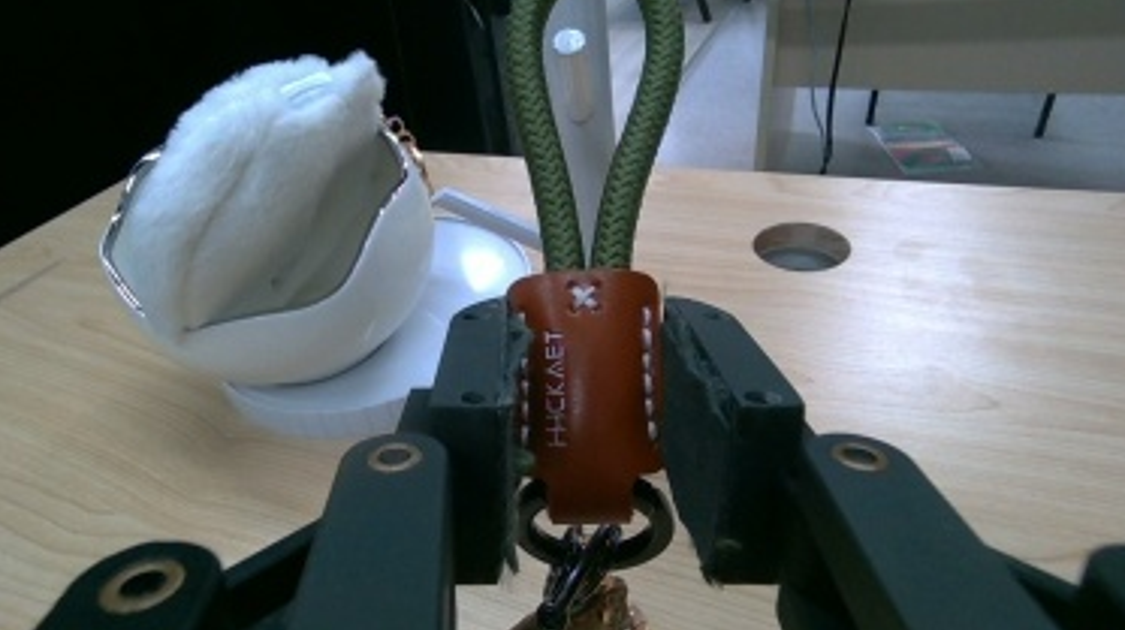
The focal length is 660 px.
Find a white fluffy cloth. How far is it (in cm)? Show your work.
Position in the image: (236, 245)
Endpoints: (123, 232), (363, 161)
Span in the image = sqrt((363 - 123)**2 + (232 - 161)**2) = 250 px
True span ~ 9.0 cm
Distance from the camera = focal length * true span / span in the image = 660 * 9.0 / 250 = 23.8 cm
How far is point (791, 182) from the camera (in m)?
0.41
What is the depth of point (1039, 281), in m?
0.30
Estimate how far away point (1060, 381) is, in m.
0.26
